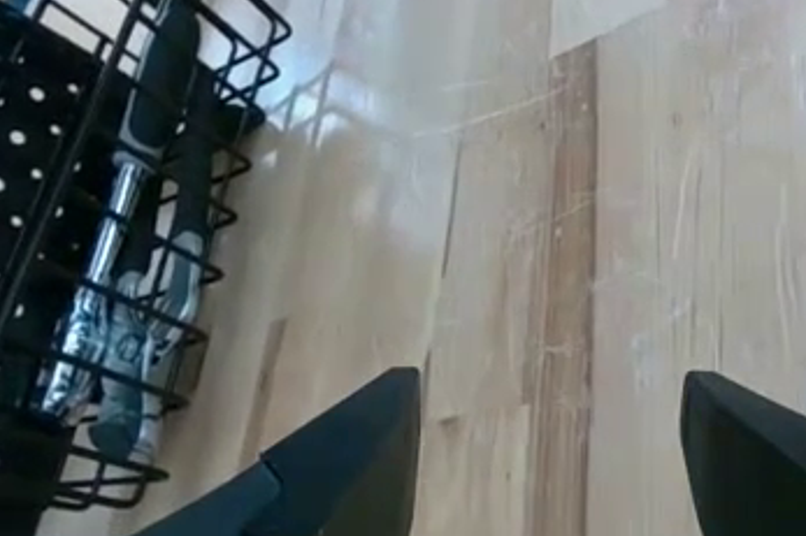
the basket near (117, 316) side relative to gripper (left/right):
Left.
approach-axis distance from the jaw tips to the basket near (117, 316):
0.189 metres.
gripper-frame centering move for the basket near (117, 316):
Left: 0.164 metres, then down: 0.066 metres.
